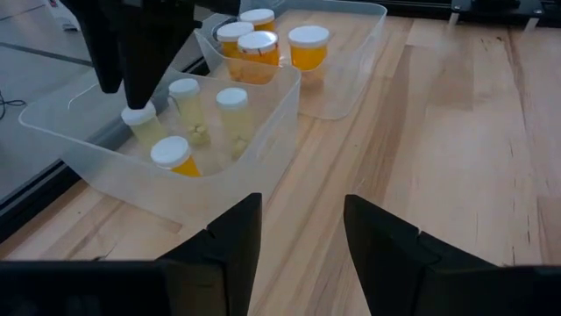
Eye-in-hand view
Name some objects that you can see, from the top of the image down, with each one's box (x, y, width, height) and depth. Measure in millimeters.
- clear plastic bin: [195, 0, 192, 119], 355 mm
- clear plastic vial: [238, 31, 42, 53], 299 mm
- clear plastic bin: [19, 68, 281, 157], 263 mm
- clear plastic vial: [168, 78, 42, 68], 253 mm
- clear plastic vial: [217, 88, 37, 72], 233 mm
- clear plastic vial: [151, 136, 50, 41], 194 mm

